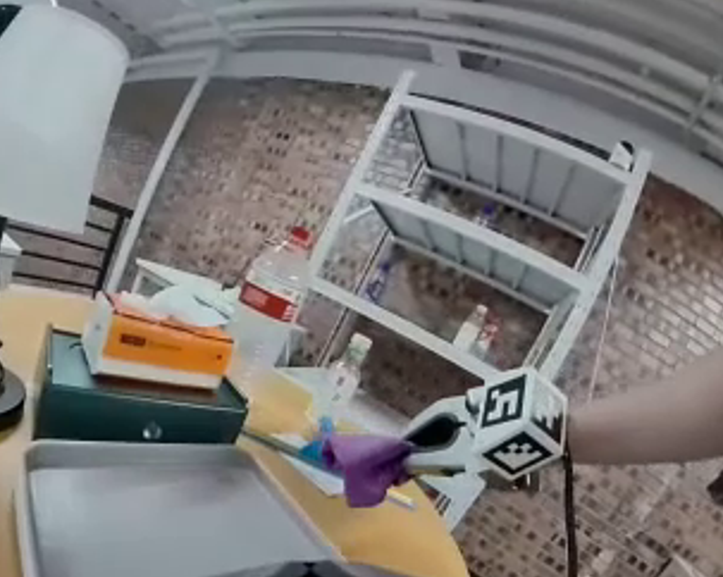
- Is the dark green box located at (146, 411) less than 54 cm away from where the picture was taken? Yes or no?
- Yes
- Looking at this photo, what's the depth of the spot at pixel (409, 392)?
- Approx. 175.6 cm
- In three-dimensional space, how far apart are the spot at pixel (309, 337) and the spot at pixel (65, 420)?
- Approx. 174.2 cm
